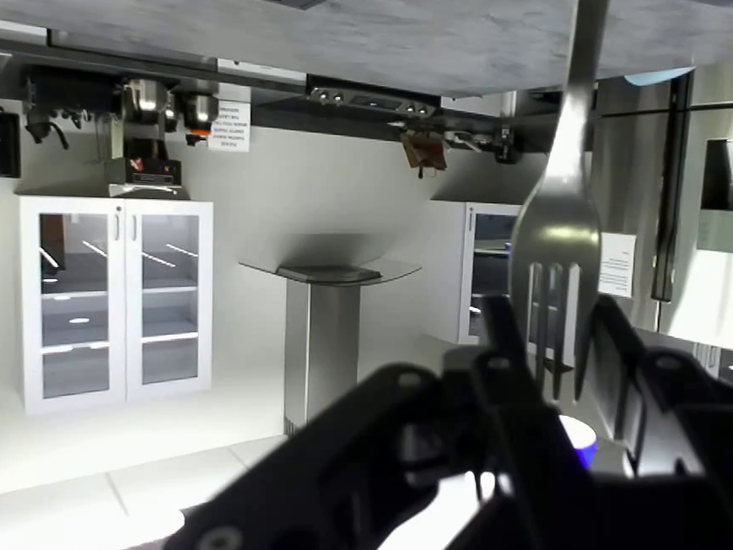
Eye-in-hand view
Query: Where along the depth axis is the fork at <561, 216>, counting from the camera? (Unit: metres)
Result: It's 0.156 metres away.
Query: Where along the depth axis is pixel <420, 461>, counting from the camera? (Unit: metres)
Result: It's 0.120 metres away.
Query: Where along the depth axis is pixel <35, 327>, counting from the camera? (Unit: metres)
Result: It's 3.072 metres away.
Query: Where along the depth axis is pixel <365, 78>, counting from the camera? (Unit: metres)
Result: It's 1.877 metres away.
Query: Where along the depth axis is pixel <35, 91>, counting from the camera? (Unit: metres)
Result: It's 3.204 metres away.
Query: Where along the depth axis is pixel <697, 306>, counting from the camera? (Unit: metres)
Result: It's 2.803 metres away.
